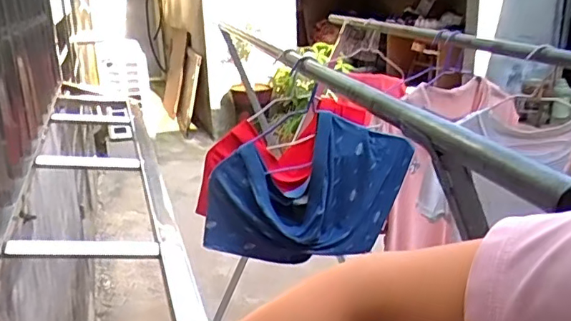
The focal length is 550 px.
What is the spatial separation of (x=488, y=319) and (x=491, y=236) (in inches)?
1.66

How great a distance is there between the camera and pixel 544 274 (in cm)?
23.8

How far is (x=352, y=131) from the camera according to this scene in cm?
107.3

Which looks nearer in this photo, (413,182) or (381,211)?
(381,211)

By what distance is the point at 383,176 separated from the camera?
106.2 cm

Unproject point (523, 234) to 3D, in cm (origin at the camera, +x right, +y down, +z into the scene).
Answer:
(11.4, 3.5, 26.1)

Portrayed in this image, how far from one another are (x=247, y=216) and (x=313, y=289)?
68.0 cm

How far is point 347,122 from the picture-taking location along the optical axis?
3.525 feet

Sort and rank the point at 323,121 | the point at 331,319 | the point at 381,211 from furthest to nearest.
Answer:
the point at 381,211 > the point at 323,121 > the point at 331,319

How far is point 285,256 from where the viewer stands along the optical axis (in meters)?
1.060

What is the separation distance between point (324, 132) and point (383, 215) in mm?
245

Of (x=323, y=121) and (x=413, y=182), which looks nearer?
(x=323, y=121)

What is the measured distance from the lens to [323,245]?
3.480 ft

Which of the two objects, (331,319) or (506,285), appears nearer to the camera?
(506,285)

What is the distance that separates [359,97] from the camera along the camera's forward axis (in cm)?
74.7

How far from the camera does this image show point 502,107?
1479mm

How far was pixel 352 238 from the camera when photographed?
3.610 feet

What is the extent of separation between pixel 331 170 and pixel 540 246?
2.528 ft

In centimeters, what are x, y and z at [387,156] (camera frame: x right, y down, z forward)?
(19.9, -0.8, 106.3)

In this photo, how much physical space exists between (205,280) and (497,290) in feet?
8.715

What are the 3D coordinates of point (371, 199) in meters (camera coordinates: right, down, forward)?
(0.167, 0.076, 1.068)

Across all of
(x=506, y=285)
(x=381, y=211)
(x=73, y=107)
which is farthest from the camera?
(x=73, y=107)

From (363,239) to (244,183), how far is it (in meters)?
0.286
